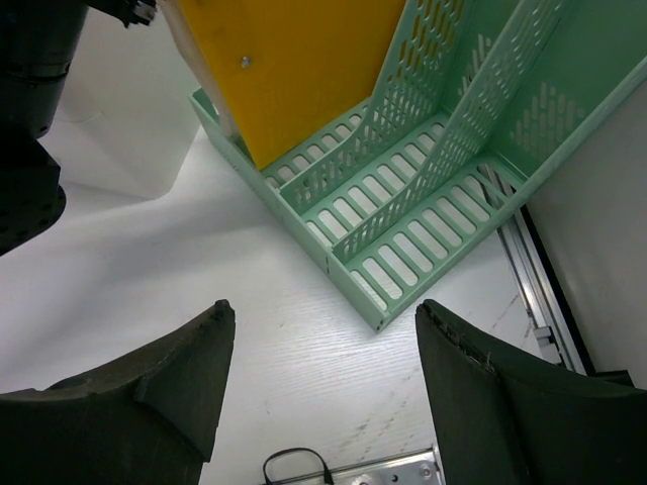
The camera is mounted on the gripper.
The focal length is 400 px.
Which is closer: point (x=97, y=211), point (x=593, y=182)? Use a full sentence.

Between point (x=97, y=211) and point (x=593, y=182), the lens is nearest to point (x=593, y=182).

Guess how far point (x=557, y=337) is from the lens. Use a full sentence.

Point (x=557, y=337) is at a depth of 42.2 centimetres.

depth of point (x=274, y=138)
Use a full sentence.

In camera coordinates, point (x=274, y=138) has a depth of 41.1 centimetres.

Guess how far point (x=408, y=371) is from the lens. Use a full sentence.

Measured from the camera, point (x=408, y=371) is 40.6 centimetres away.

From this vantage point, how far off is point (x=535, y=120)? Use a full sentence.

From the lens, point (x=535, y=120) is about 39.4 centimetres away.

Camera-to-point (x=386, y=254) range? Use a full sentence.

From the viewpoint of this photo, point (x=386, y=254) is 44.8 centimetres away.

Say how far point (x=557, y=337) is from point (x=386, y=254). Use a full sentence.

The actual distance between point (x=557, y=337) and point (x=386, y=254) is close to 20.3 centimetres.

